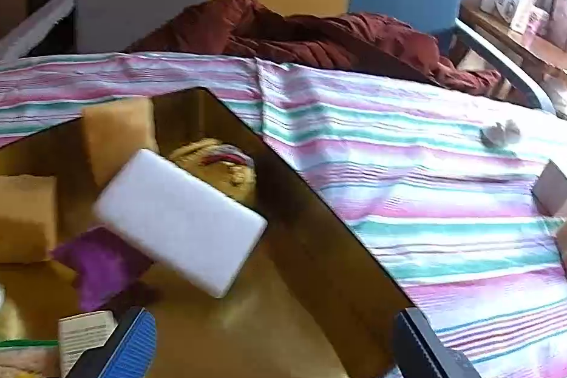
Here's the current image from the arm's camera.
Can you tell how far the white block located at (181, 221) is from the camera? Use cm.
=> 22.4 cm
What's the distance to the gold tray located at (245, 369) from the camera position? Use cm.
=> 21.0 cm
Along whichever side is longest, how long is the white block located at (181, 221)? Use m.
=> 0.099 m
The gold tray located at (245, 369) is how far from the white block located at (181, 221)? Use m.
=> 0.098 m
